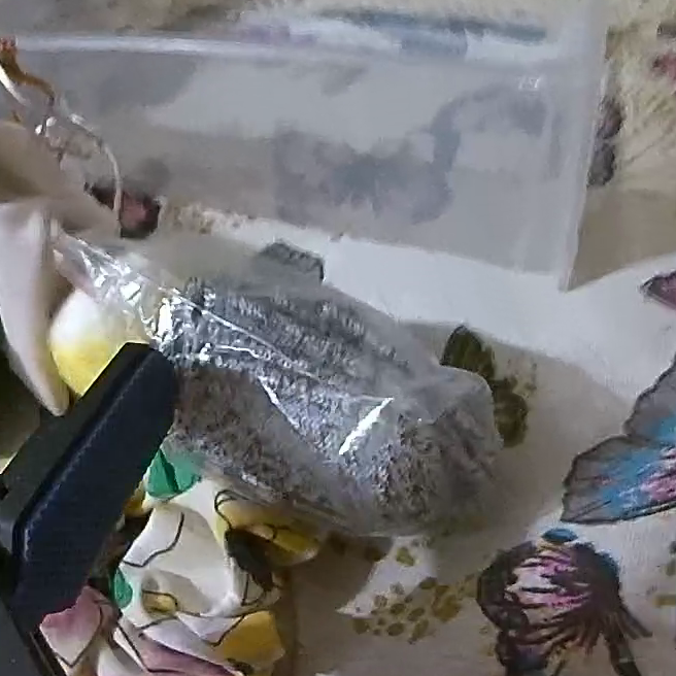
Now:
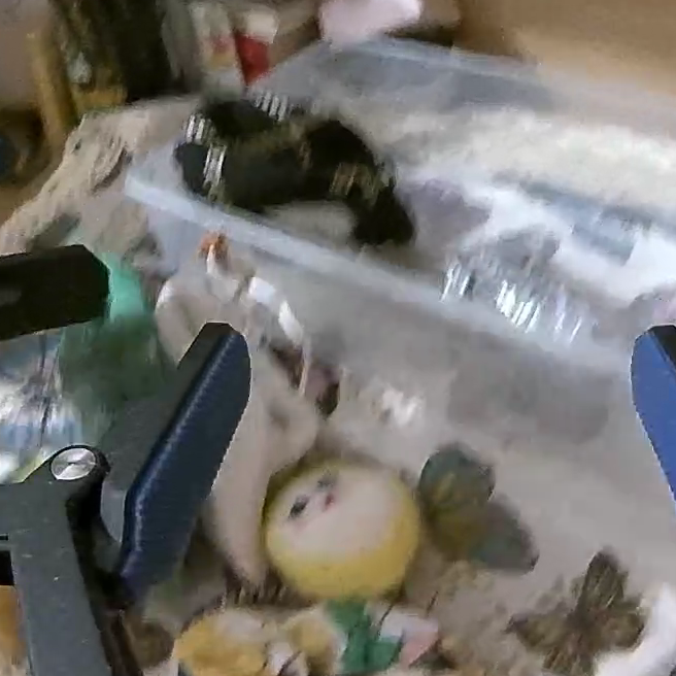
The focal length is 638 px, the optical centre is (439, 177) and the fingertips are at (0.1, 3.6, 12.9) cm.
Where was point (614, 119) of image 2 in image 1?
out of view
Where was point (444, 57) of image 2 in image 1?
out of view
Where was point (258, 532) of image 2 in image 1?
[43, 343]
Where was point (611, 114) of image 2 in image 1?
out of view
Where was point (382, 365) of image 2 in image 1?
[204, 184]
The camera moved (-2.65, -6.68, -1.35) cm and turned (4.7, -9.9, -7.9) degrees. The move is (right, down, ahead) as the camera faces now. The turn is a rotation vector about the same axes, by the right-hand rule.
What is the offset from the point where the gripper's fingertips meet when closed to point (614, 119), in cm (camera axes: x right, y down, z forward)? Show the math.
Same point in image 1: out of view, so can't triangulate
Estimated depth ~ 31.9 cm
Right of the camera ~ 9.0 cm
Down from the camera ~ -3.0 cm
From the fingertips = (right, down, depth) - fingertips = (9.0, -3.0, 31.9) - (0.1, 3.6, 12.9) = (8.9, -6.6, 19.0) cm
Between the fingers? no
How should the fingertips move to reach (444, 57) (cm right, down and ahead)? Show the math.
Same point in image 1: out of view, so can't triangulate
Estimated depth ~ 33.3 cm
Right of the camera = (x - centre x) * depth / focal length = (444 - 439) * 33.3 / 638 = 0.3 cm
Down from the camera = (y - centre y) * depth / focal length = (57 - 177) * 33.3 / 638 = -6.3 cm
From the fingertips = (right, down, depth) - fingertips = (0.3, -6.3, 33.3) - (0.1, 3.6, 12.9) = (0.2, -9.9, 20.4) cm
Between the fingers? no
